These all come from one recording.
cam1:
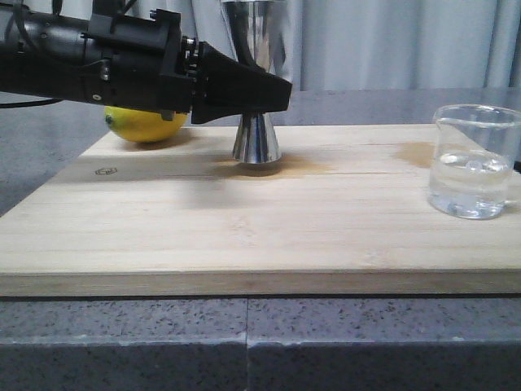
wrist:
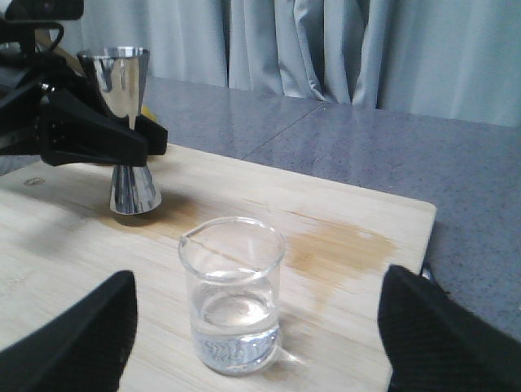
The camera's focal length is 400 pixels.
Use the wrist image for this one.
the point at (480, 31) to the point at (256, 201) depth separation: 8.2in.
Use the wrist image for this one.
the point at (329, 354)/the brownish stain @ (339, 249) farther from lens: The brownish stain @ (339, 249).
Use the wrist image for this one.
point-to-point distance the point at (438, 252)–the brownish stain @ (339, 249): 3.4in.
